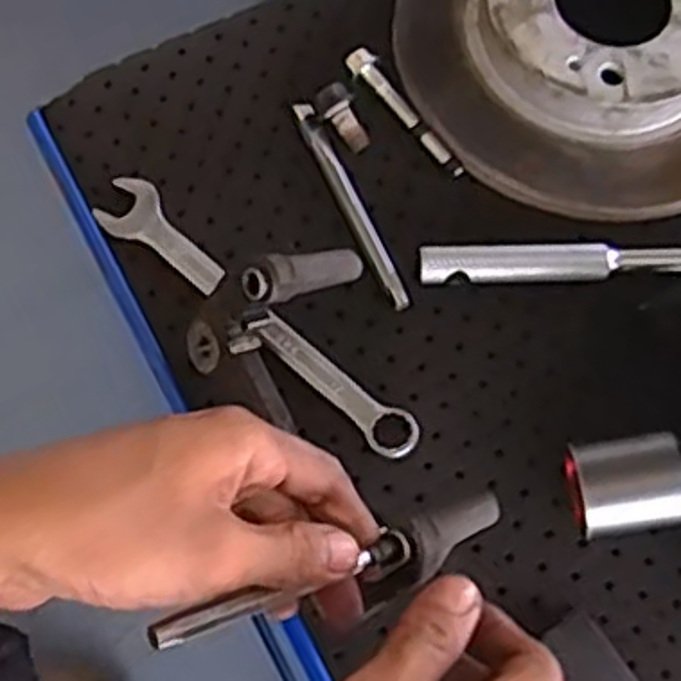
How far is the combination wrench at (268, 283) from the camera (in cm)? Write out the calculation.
Opposite edges: (112, 180), (417, 445)
True size parallel to the image plane ≈ 20.2 cm
Size in the image = sqrt((417 - 112)^2 + (445 - 180)^2) = 404 px
Focal length ≈ 1030 px
Depth = focal length * true size / size in the image = 1030 * 20.2 / 404 = 51.5 cm
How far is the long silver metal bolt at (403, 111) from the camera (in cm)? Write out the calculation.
Opposite edges: (348, 54), (463, 171)
True size parallel to the image plane ≈ 9.0 cm
Size in the image = sqrt((463 - 348)^2 + (171 - 54)^2) = 164 px
Depth = focal length * true size / size in the image = 1030 * 9.0 / 164 = 56.5 cm
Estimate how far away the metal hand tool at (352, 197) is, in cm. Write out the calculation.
Opposite edges: (297, 103), (405, 309)
True size parallel to the image plane ≈ 12.4 cm
Size in the image = sqrt((405 - 297)^2 + (309 - 103)^2) = 233 px
Depth = focal length * true size / size in the image = 1030 * 12.4 / 233 = 54.8 cm
